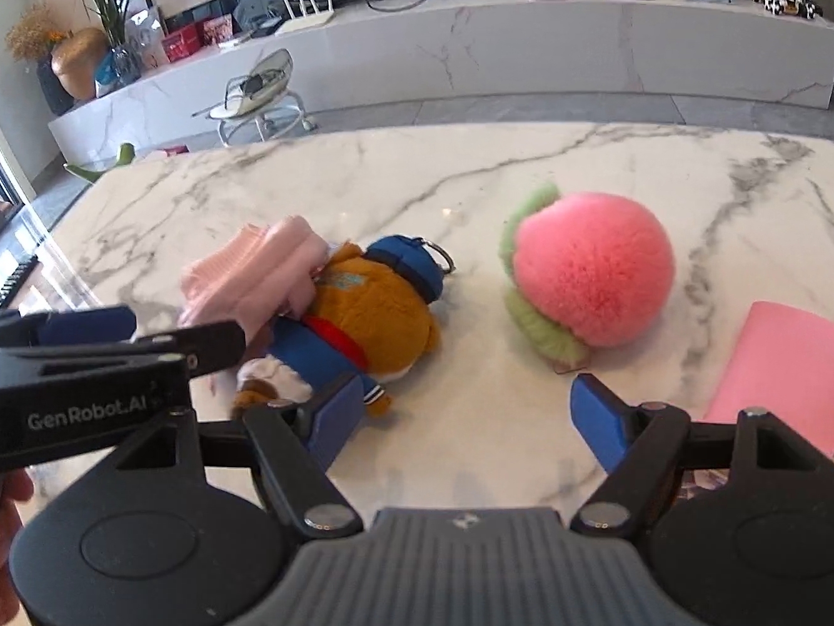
Prompt: A sideways reach starts at the peach plush and ends at the pink wallet. Which image direction is that, right or left?
Response: right

Prompt: If this image had been mistakenly mirrored left-to-right, on which side of the peach plush would the pink wallet appear, left or right?
Response: left

